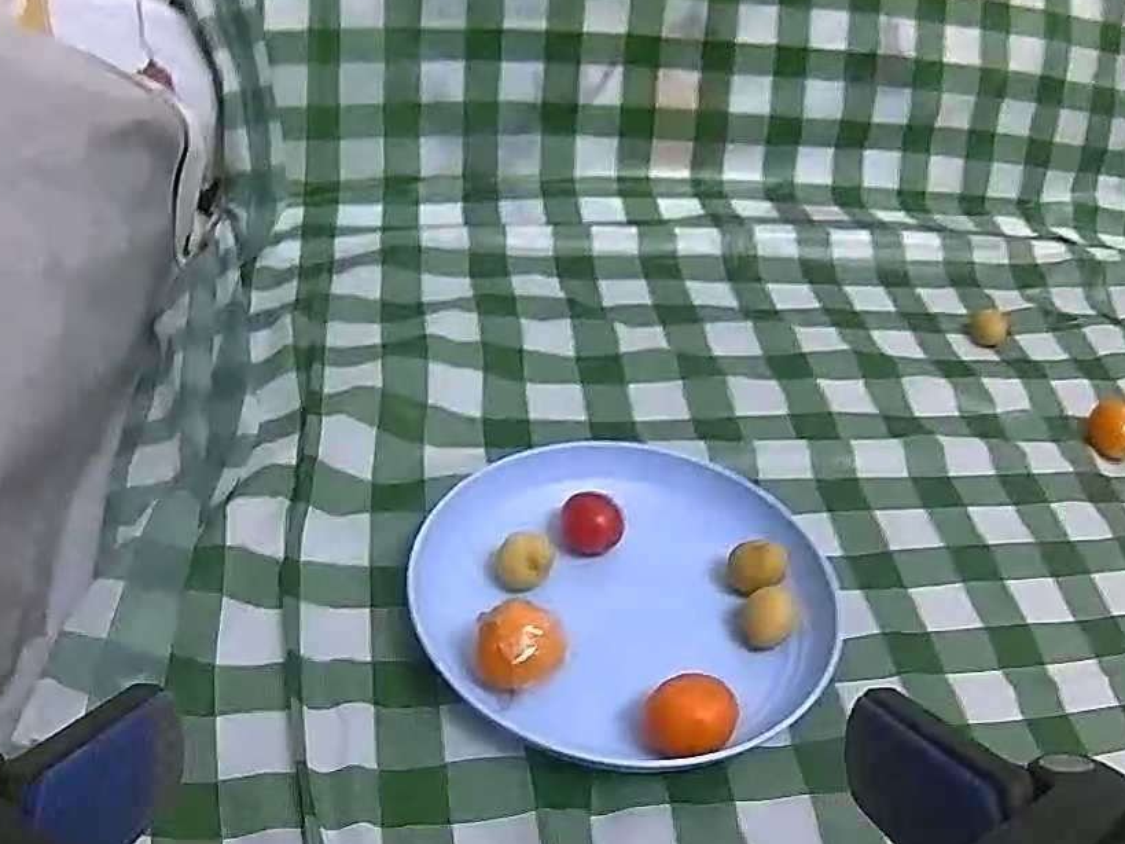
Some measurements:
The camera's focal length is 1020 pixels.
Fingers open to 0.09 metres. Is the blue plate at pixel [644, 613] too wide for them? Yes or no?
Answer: yes
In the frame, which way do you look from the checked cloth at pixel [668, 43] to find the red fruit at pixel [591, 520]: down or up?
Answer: down
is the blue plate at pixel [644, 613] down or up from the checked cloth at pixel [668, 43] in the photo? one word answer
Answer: down
